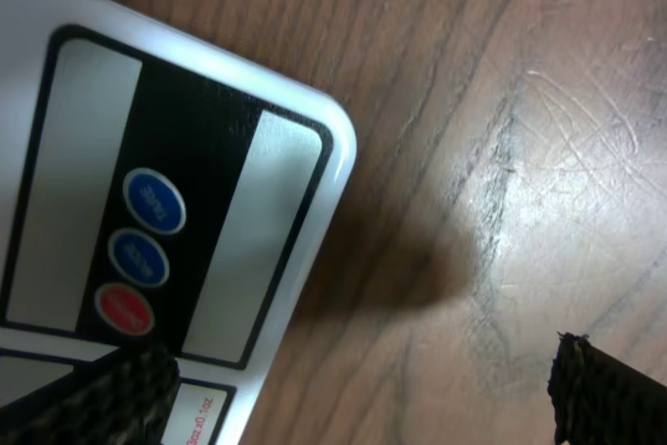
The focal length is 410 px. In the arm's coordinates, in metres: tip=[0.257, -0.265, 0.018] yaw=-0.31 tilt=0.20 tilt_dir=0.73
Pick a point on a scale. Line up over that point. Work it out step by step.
Scale: pixel (162, 158)
Where the gripper would land: (355, 309)
Gap right in the picture ≈ -0.042 m
Gap up in the picture ≈ 0.049 m
Picture right, in the arm's axes = (cos(yaw), sin(yaw)) = (cos(-0.31), sin(-0.31)) = (0.952, -0.305)
Picture up, in the arm's axes = (-sin(yaw), cos(yaw)) = (0.305, 0.952)
Move = gap right × picture right + gap up × picture up = -0.042 × (0.952, -0.305) + 0.049 × (0.305, 0.952) = (-0.025, 0.059) m
Target = tip + move = (0.257, -0.265) + (-0.025, 0.059) = (0.232, -0.206) m
Distance to move = √((-0.025)² + 0.059²) = 0.064 m
Already lined up (within 0.02 m)? 0.064 ≥ 0.02, so no
